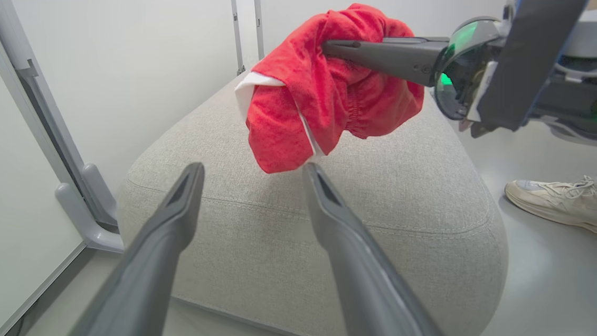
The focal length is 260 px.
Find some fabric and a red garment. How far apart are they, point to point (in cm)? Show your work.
Fabric: at (254, 275), depth ~ 34.1 cm
Red garment: at (356, 100), depth ~ 20.6 cm
Difference in the image plane ~ 22.3 cm
Depth difference = 34.1 - 20.6 = 13.5 cm
Distance = sqrt(difference in the image plane**2 + depth difference**2) = sqrt(22.3**2 + 13.5**2) = 26.1 cm
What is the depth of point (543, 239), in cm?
60.9
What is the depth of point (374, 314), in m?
0.051
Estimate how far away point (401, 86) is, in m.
0.196
